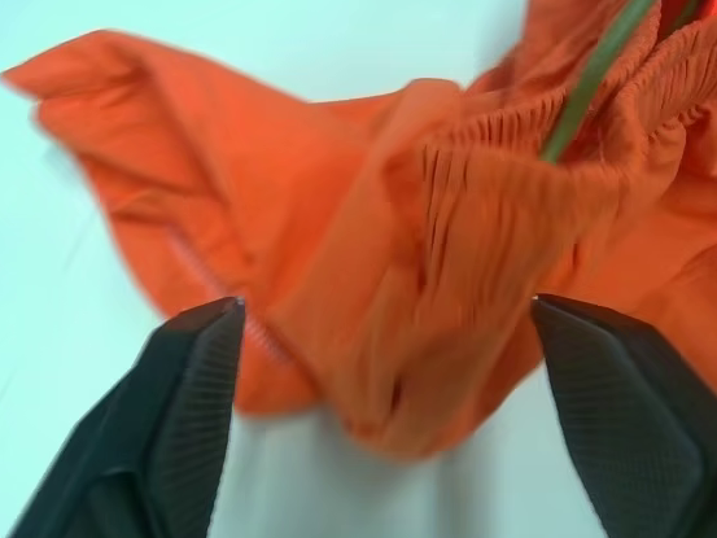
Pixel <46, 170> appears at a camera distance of 10.4 inches.
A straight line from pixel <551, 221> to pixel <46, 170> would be 10.5 inches long.
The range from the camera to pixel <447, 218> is 3.8 inches.
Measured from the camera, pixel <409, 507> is 6.2 inches away.
